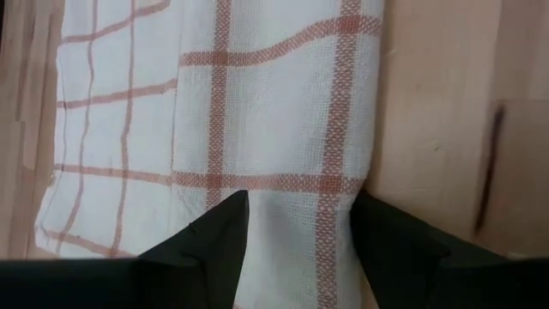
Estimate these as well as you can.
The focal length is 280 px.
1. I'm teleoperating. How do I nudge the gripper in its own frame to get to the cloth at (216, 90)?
3.7 cm to the left; 4.1 cm up; 3.0 cm forward
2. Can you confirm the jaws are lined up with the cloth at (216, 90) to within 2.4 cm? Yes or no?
no
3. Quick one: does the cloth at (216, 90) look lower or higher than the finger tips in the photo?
higher
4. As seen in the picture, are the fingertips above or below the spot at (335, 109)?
below
